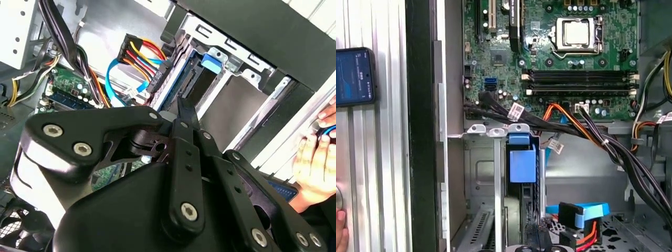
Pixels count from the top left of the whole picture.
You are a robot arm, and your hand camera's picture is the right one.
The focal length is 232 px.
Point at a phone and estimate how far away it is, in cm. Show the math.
Pixel: (353, 75)
Opposite edges: (356, 47), (356, 105)
Size in the image = 105 - 47 = 58 px
Real size ≈ 8.0 cm
Distance = focal length × real size / size in the image = 232 × 8.0 / 58 = 32.0 cm
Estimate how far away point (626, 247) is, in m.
0.26
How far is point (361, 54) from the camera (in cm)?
32.3
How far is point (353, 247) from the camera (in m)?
0.35
